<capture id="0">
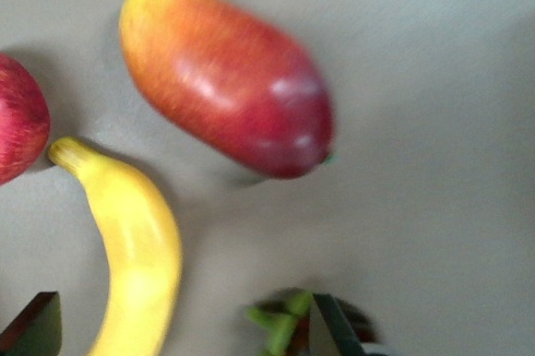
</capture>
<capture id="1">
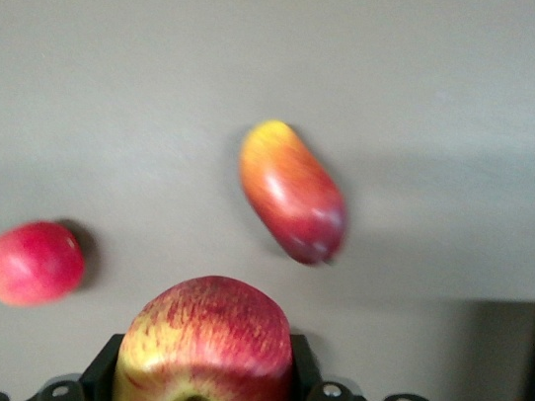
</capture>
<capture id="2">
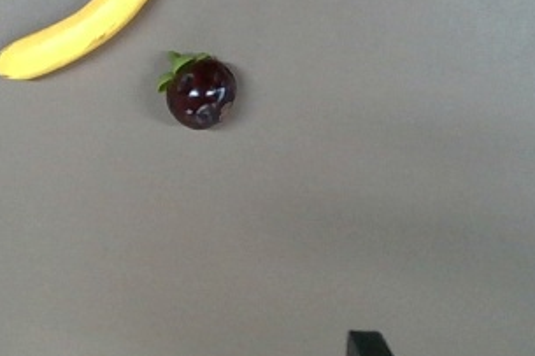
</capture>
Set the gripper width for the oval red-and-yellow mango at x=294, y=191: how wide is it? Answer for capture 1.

2.4 in

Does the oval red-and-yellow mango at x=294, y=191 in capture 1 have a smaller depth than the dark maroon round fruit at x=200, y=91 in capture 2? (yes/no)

Yes

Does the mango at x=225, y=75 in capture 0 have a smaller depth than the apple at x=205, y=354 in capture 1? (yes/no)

No

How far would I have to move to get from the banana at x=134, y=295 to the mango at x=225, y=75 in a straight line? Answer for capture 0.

4.6 in

